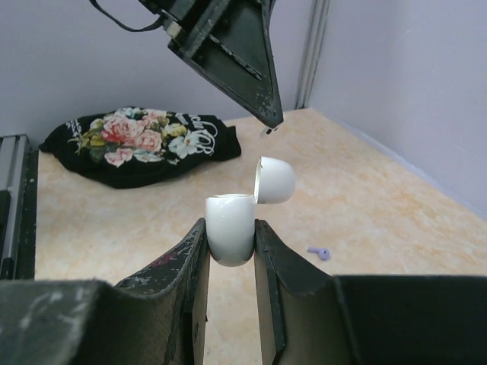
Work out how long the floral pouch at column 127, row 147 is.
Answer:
about 32.6 cm
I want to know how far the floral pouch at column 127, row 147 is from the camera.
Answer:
about 56.2 cm
